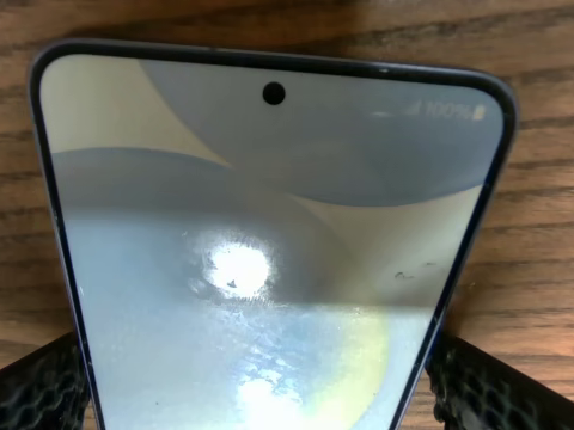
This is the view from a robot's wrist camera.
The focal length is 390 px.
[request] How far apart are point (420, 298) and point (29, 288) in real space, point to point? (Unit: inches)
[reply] approx 3.4 in
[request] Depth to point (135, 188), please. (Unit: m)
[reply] Depth: 0.070 m.
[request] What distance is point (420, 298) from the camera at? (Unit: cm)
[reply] Depth: 8.5 cm.
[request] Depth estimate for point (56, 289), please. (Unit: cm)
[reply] I'd say 8.4 cm.
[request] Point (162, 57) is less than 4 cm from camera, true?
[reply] no
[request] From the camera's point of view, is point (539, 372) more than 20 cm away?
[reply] no
